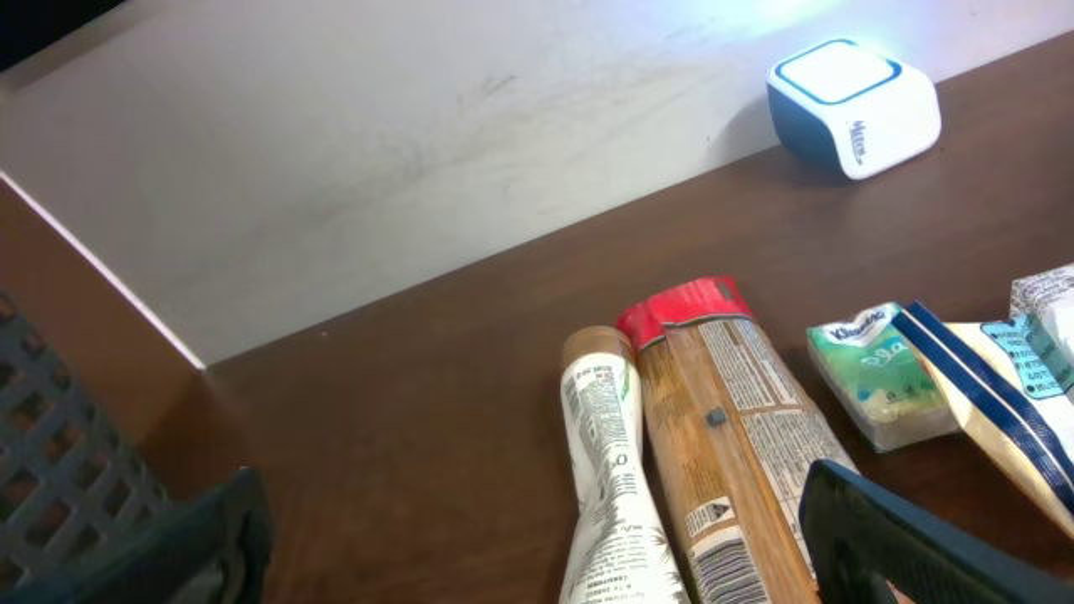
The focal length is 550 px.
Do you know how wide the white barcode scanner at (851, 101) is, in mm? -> 104 millimeters
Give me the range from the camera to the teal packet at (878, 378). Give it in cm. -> 26.0 centimeters
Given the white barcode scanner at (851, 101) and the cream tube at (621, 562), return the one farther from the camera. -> the white barcode scanner
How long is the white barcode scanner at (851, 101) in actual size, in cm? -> 14.8 centimeters
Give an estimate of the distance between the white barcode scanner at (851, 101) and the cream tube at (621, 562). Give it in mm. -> 414 millimeters
